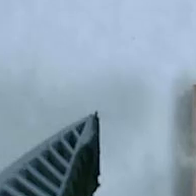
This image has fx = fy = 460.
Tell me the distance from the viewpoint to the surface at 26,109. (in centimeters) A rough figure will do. 16 centimetres
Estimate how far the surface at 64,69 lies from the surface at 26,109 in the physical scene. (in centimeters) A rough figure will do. 2 centimetres
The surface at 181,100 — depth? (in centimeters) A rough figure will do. 15 centimetres
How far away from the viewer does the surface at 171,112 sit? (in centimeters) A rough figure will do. 15 centimetres
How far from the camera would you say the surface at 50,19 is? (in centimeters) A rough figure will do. 16 centimetres
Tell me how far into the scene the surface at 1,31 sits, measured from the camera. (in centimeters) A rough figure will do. 16 centimetres
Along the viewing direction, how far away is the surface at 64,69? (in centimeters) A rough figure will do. 16 centimetres
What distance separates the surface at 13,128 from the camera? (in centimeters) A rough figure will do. 16 centimetres
